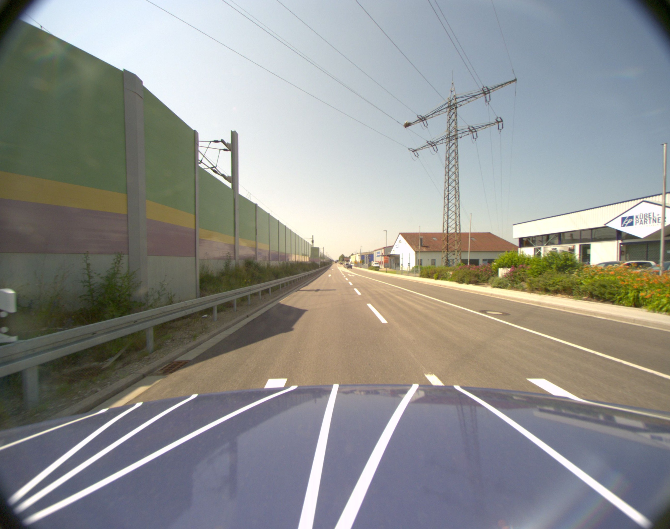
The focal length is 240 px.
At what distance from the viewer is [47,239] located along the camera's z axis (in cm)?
483

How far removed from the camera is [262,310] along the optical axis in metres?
8.89

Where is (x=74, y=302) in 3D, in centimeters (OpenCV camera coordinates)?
(-571, 77, 514)

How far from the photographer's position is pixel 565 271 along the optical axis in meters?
12.0

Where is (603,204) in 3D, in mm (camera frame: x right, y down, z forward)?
(27100, -6345, 23858)

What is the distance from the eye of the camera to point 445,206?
3853cm

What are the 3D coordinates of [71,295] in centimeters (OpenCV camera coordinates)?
(-578, 61, 513)

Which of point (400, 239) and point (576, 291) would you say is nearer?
point (576, 291)

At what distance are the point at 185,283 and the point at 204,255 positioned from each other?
420 cm

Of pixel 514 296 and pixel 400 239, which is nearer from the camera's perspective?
pixel 514 296

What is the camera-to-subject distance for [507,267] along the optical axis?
1453 cm

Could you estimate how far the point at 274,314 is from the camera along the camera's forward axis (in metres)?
8.31

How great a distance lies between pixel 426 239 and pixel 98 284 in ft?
169

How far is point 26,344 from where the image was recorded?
4.17 meters

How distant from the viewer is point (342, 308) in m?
9.01

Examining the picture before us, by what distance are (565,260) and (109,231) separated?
18426 millimetres

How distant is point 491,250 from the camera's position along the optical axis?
4479 cm

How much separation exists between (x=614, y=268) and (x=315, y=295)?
14.3 meters

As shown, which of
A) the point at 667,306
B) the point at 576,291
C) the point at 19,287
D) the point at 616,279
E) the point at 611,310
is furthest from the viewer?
the point at 576,291

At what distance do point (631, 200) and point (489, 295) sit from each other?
72.0 ft

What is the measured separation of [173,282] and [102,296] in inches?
77.2

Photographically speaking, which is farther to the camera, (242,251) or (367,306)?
(242,251)

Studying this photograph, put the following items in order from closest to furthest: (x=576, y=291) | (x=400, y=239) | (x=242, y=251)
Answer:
(x=576, y=291)
(x=242, y=251)
(x=400, y=239)
